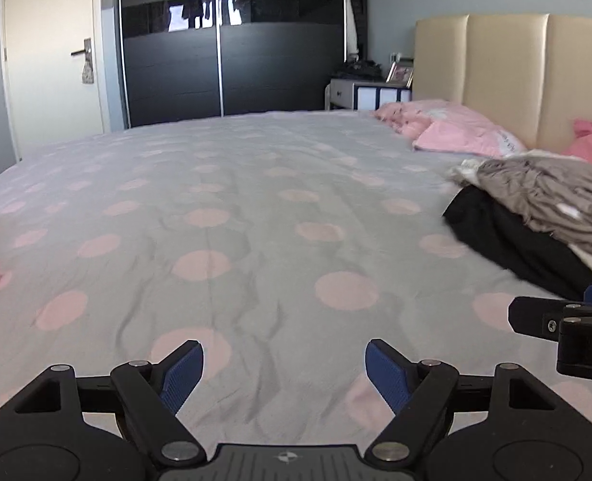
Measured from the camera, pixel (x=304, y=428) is 236 mm away.
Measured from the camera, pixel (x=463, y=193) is 611 mm away.
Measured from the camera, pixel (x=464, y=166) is 762 mm away.
